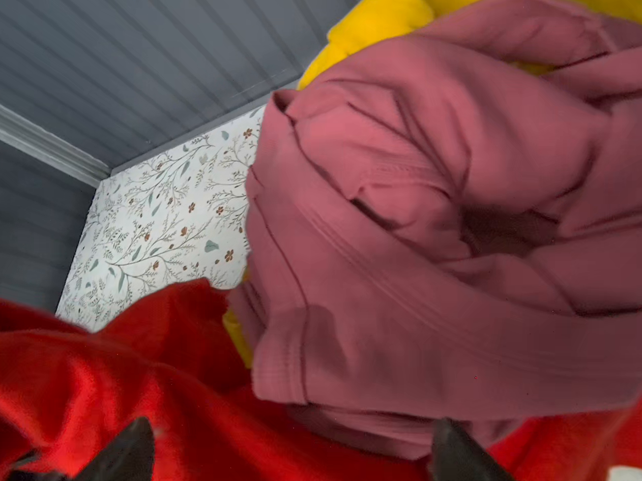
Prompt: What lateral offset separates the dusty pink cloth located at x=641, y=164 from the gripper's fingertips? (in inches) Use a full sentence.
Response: Seen from the wrist camera, the dusty pink cloth located at x=641, y=164 is offset from the fingertips by 5.4 inches to the right.

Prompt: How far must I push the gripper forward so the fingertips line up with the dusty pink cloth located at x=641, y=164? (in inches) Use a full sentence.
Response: For the fingertips to be even with the dusty pink cloth located at x=641, y=164, the arm must advance 2.7 inches.

